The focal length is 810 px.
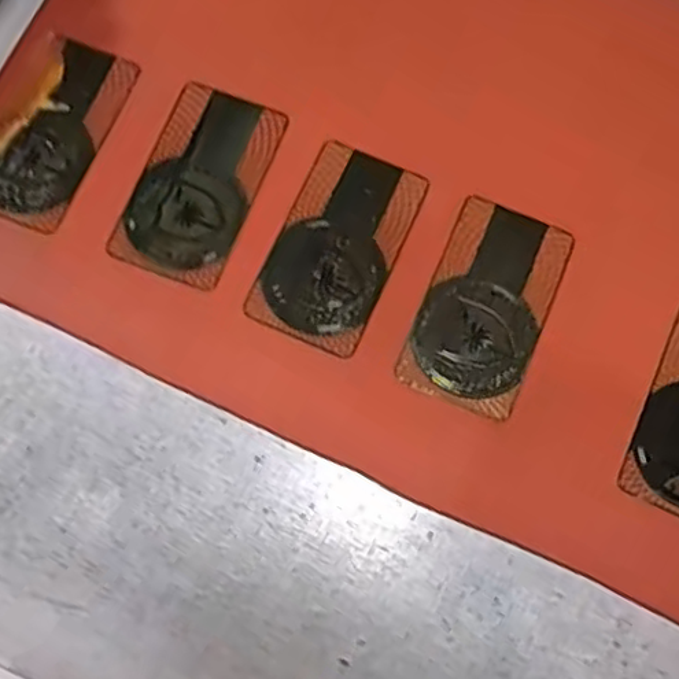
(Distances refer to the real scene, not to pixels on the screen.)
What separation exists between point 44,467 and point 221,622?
9.1 cm

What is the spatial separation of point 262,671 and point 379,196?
19.2 centimetres

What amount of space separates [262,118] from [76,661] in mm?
228

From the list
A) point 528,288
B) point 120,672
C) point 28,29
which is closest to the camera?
point 120,672

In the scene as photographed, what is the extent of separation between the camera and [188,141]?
13.57 inches

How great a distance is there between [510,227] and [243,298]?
0.375 feet

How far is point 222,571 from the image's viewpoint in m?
0.306

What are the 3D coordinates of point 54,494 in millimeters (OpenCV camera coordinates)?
(-110, 60, 312)

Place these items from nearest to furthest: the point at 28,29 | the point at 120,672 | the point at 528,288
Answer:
the point at 120,672
the point at 528,288
the point at 28,29

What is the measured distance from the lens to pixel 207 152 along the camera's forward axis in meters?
0.343

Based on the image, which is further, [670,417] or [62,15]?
[62,15]

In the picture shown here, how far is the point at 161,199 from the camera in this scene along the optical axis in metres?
0.336

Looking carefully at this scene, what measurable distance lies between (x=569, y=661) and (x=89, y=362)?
0.219 metres

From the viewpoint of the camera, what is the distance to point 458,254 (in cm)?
33.1

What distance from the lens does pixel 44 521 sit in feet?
1.014

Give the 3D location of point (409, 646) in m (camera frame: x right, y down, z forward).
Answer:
(0.026, 0.115, 0.300)

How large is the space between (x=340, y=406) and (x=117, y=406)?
0.089 meters

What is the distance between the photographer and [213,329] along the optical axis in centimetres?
32.3

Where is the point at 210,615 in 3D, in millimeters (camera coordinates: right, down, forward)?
(-48, 103, 302)

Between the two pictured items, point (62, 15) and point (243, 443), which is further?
point (62, 15)

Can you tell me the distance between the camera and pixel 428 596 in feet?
0.999

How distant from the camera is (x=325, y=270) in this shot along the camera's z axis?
1.077 ft

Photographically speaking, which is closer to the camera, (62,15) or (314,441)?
(314,441)
